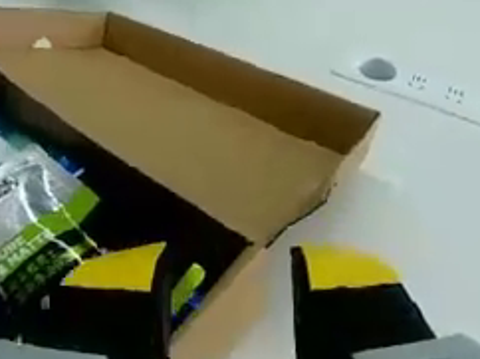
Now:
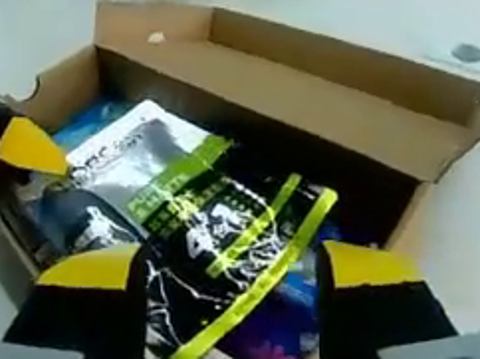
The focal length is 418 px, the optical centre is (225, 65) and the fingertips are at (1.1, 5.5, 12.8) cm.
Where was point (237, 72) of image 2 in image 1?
[114, 89]
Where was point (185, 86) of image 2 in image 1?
[48, 108]
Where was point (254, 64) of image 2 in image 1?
[140, 78]
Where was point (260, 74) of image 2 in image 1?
[141, 92]
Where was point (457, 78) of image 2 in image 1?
[349, 104]
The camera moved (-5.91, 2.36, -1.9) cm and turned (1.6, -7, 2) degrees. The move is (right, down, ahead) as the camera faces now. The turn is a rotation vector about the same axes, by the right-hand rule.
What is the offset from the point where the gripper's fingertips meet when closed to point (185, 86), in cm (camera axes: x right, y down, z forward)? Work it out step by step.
Match in image 1: (48, 108)
Lens distortion: too large to triangulate
Estimated depth ≈ 28.4 cm
Right of the camera = (x − centre x) × depth / focal length = (185 − 225) × 28.4 / 418 = -2.7 cm
Down from the camera = (y − centre y) × depth / focal length = (86 − 65) × 28.4 / 418 = 1.4 cm
Offset = (right, down, depth) − fingertips = (-2.7, 1.4, 28.4) − (1.1, 5.5, 12.8) = (-3.8, -4.1, 15.6) cm
Between the fingers? no
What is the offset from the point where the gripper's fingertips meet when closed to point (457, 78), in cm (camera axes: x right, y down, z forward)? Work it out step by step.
Match in image 1: (349, 104)
Lens distortion: too large to triangulate
Estimated depth ≈ 29.9 cm
Right of the camera ≈ 18.6 cm
Down from the camera ≈ 1.0 cm
Offset = (right, down, depth) − fingertips = (18.6, 1.0, 29.9) − (1.1, 5.5, 12.8) = (17.5, -4.5, 17.1) cm
Between the fingers? no
